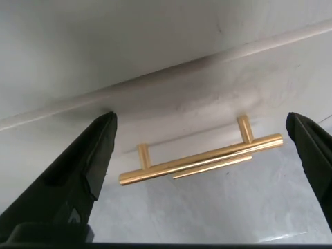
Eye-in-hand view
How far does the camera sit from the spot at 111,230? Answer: 71.1 cm
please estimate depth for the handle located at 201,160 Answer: 21.6 cm
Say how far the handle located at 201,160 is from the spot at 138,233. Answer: 56.1 cm
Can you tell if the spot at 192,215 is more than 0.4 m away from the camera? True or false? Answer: True
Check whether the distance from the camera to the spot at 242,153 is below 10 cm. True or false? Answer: False
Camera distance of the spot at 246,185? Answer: 61.3 cm
